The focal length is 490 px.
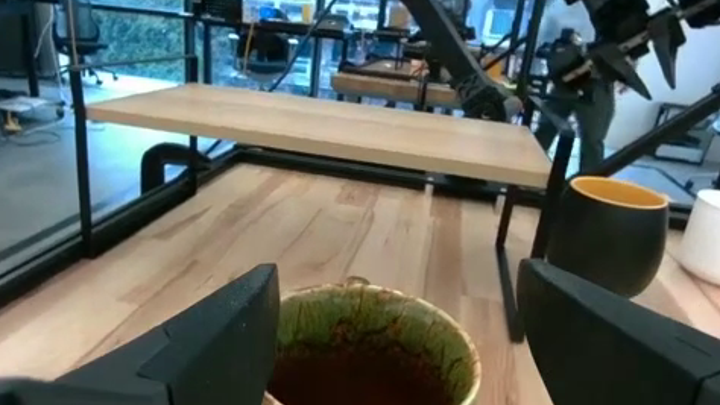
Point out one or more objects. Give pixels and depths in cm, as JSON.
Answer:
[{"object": "mug", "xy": [369, 376], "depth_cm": 25.6}]

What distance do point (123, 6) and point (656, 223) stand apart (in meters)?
3.986

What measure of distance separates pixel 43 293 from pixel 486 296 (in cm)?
39.7

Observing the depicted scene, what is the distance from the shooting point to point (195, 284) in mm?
446

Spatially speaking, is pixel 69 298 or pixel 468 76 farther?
pixel 468 76

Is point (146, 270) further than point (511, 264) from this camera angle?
No

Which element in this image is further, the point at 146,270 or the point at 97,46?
the point at 97,46

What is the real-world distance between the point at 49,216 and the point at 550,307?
106.70 inches

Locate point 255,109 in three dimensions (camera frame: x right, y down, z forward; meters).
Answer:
(-0.102, -0.091, 0.481)

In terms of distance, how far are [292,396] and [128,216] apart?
0.365 metres

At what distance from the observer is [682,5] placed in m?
0.534

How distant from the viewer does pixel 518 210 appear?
28.27 inches

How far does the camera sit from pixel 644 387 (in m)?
0.066

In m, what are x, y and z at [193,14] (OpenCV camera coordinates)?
(-1.199, -1.357, 3.497)

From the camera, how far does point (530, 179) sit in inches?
14.41

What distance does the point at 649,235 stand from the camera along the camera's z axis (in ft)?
1.464

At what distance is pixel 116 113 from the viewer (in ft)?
1.370

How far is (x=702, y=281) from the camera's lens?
567mm
